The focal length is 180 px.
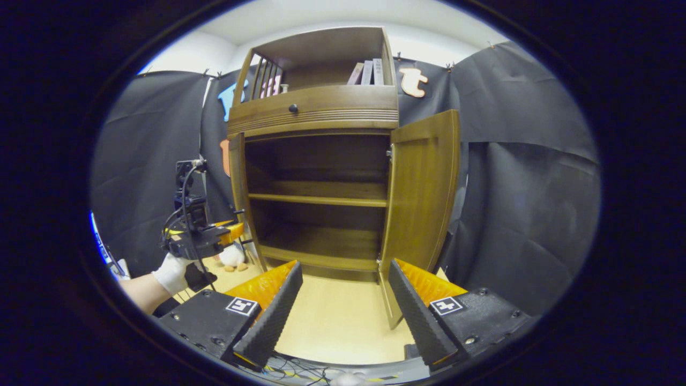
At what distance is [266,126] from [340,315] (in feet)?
2.39

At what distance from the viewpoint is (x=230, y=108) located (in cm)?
43.2

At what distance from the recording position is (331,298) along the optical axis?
516 millimetres

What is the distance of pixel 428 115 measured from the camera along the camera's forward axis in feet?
2.93

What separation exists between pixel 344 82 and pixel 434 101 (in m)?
0.62

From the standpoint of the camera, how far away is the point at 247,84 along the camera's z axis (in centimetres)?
73.6

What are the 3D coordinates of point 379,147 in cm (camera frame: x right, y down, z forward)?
(17.8, -28.4, 82.3)

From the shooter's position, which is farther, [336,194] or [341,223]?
[341,223]

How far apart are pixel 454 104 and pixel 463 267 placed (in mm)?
1252

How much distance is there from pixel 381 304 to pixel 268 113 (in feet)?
2.67

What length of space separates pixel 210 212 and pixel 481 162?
186.8cm

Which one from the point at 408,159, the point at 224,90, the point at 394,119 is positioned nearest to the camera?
the point at 408,159

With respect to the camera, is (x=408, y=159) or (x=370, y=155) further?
(x=370, y=155)

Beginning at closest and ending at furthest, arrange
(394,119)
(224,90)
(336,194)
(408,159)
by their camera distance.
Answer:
(408,159), (394,119), (336,194), (224,90)

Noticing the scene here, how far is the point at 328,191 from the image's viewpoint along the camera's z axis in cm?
62.7

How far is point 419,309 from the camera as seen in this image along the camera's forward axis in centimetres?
7.0

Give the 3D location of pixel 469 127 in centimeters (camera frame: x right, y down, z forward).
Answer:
(77.9, -49.2, 76.6)

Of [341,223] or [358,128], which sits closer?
[358,128]

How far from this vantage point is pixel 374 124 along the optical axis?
0.42 meters

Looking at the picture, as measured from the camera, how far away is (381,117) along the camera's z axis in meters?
0.41

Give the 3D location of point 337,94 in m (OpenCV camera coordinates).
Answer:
(-0.019, -0.328, 0.402)

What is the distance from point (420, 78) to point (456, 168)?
46.31 inches

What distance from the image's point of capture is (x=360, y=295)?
532 mm
